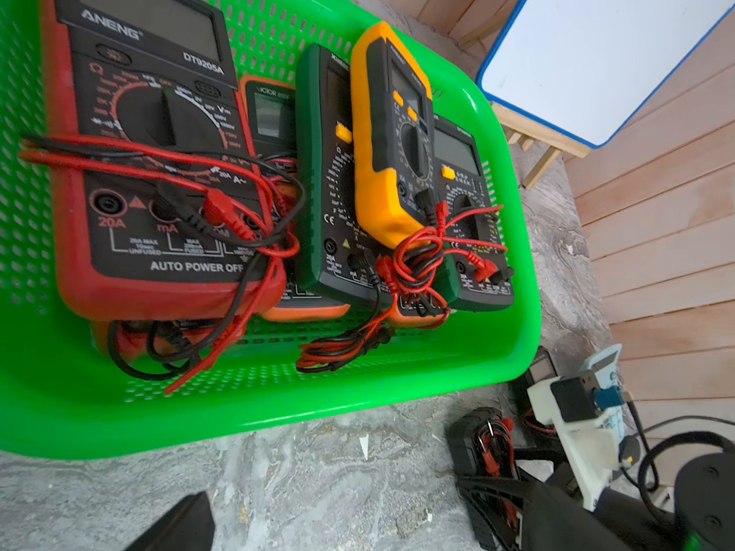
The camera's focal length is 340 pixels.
Q1. Left or right: which way must the jaws travel to line up with the dark multimeter located at 488,447?
A1. Right.

Q2. How much space is there between your fingertips and the bright green basket located at 209,421? Round it. Don't use digits.
A2. Eight centimetres.

Q3. How far from the camera would you say the dark multimeter located at 488,447 is? Round it. Don't use digits.
A3. Thirty-three centimetres.

